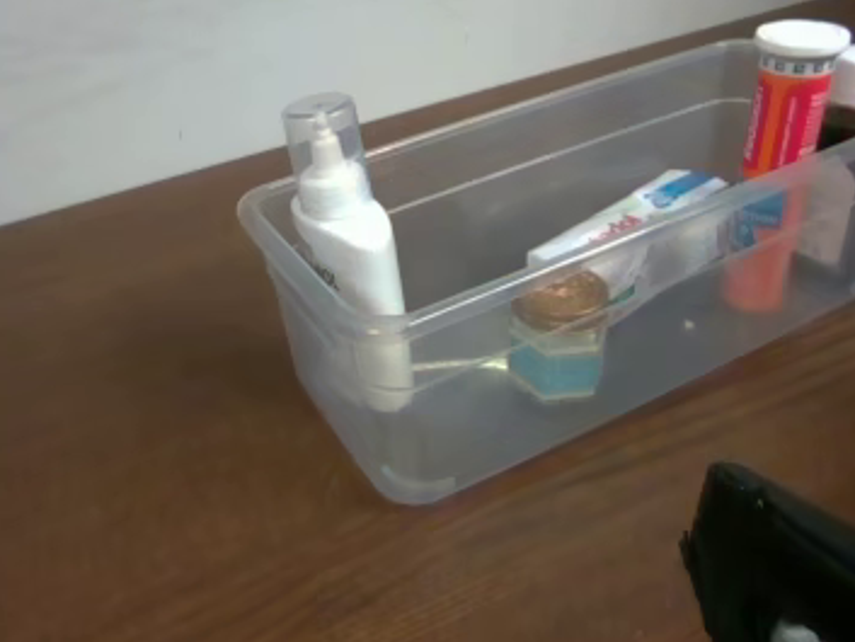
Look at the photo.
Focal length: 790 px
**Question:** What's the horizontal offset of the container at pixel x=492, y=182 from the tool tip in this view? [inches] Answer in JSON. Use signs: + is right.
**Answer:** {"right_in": 3.6}

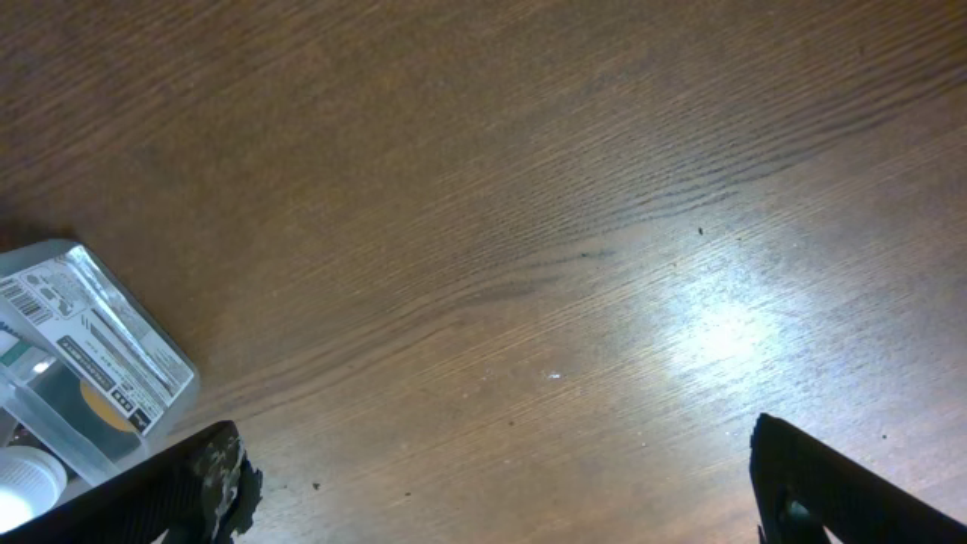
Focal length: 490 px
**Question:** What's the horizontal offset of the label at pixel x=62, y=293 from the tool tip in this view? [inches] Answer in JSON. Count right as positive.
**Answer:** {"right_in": -7.8}

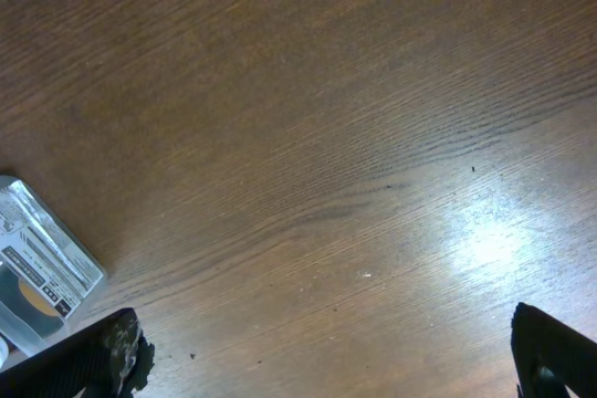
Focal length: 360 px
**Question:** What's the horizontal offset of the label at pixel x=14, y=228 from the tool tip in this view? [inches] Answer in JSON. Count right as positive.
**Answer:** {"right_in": -7.6}

